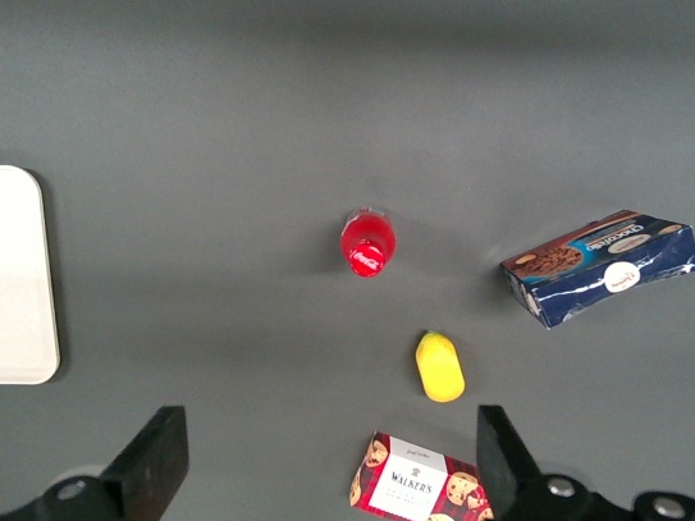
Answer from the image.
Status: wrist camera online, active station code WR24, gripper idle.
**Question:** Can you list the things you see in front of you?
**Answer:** I see a red bottle, a yellow lemon-like object, a blue and brown snack box, a red Walkers cookie box, and part of a white flat object, along with my gripper fingers.

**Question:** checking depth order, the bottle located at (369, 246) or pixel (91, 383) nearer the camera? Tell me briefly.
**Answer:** It's the bottle located at (369, 246).

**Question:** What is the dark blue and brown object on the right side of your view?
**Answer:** It's a box with pictures of chocolate-covered treats on it, probably a snack box.

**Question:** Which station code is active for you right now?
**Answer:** The active station code is WR24.

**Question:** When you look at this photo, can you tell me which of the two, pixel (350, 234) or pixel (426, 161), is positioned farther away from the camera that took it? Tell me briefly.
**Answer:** Pixel (426, 161) is more distant.

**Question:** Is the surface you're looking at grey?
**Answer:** Yes, it's grey.

